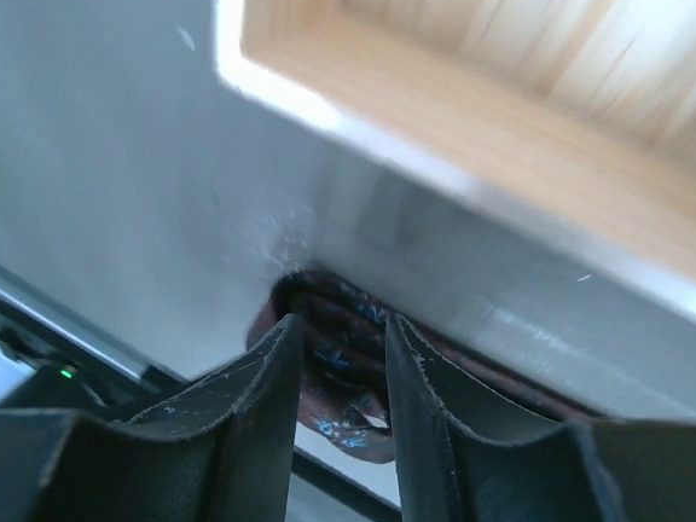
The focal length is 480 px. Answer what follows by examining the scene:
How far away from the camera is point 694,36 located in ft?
0.316

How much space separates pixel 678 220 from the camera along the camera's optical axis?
0.306 feet

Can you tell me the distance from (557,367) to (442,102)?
115 mm

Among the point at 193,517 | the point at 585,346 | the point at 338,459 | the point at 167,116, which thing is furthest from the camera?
the point at 338,459

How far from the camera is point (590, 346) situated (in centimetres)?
15.9

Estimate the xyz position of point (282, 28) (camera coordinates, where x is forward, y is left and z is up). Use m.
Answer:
(0.100, 0.014, 0.050)

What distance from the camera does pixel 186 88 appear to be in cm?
16.8

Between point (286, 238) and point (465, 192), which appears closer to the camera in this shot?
point (465, 192)

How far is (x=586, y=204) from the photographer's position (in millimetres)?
88

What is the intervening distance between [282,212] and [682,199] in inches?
5.09

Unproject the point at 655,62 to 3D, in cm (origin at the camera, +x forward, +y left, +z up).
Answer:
(10.2, -6.8, 4.4)

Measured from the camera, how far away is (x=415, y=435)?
0.284ft

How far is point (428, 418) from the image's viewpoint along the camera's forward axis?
0.074 metres

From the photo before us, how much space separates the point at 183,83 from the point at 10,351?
351 mm

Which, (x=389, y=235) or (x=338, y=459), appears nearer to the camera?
(x=389, y=235)

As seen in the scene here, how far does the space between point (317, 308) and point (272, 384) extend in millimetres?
100

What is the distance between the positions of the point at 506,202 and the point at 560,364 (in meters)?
0.107

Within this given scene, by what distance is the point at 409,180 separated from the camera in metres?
0.151

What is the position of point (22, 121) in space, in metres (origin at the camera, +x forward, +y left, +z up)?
(0.222, 0.153, 0.066)

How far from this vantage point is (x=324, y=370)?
179 mm

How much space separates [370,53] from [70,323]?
32.7cm

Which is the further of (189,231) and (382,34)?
(189,231)

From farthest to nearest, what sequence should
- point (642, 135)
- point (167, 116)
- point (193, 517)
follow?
point (167, 116) > point (642, 135) > point (193, 517)
